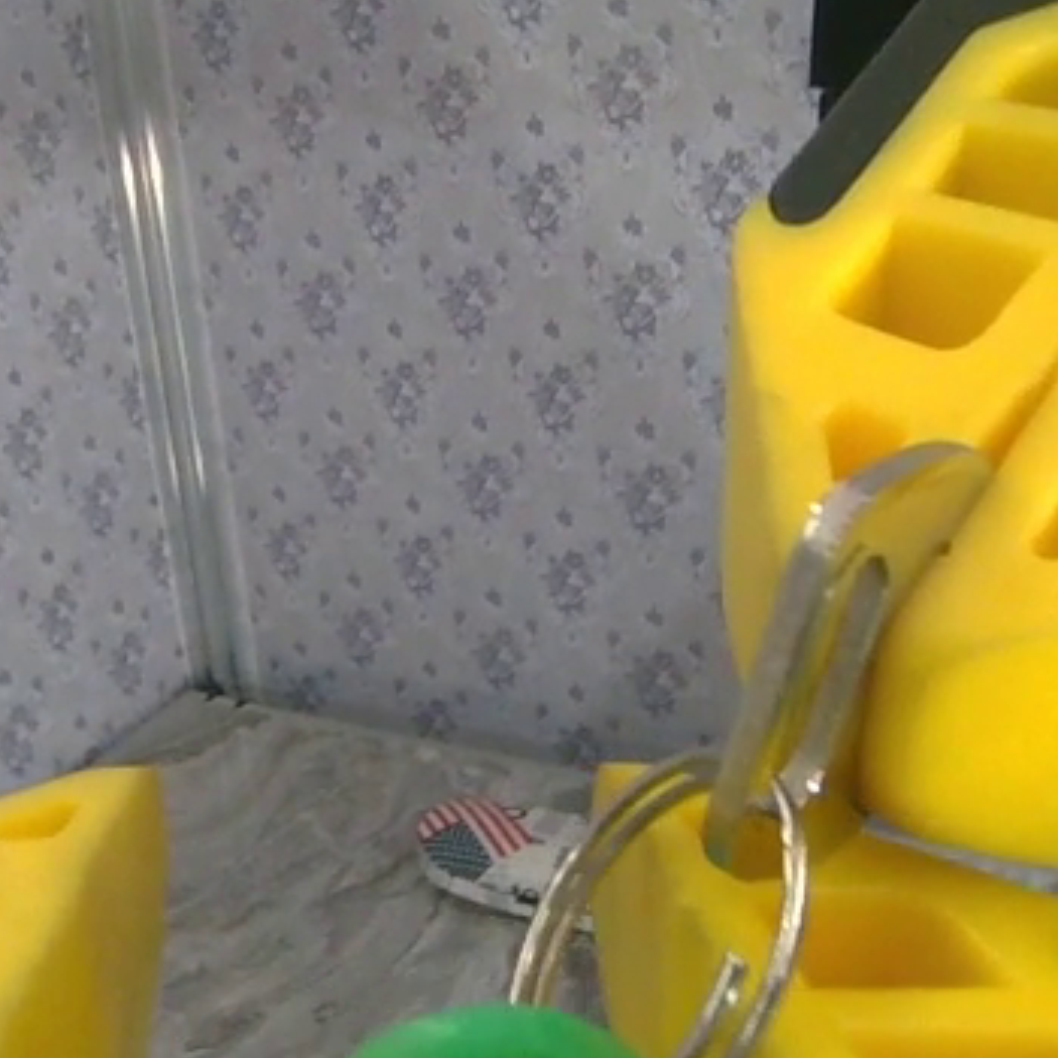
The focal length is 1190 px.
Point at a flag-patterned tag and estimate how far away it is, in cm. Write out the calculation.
Location: (482, 844)
Edges: (481, 907), (505, 804)
Apparent size = sqrt((505 - 481)^2 + (907 - 804)^2) = 106 px
Real size: about 5.5 cm
Depth = focal length * real size / apparent size = 1190 * 5.5 / 106 = 61.7 cm
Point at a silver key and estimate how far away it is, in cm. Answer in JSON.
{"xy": [850, 627], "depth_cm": 6.3}
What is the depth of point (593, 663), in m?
0.82
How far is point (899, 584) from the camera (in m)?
0.06
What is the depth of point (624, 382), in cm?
75.4
